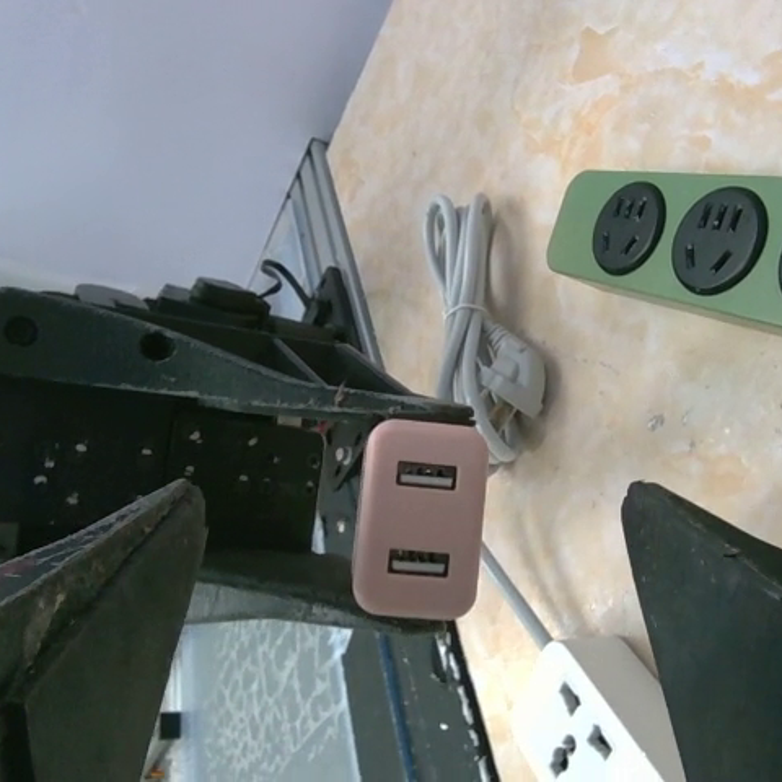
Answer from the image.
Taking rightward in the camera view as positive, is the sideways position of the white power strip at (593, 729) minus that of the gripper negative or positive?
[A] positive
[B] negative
[A]

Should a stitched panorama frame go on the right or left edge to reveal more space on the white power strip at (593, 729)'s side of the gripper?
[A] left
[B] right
[B]

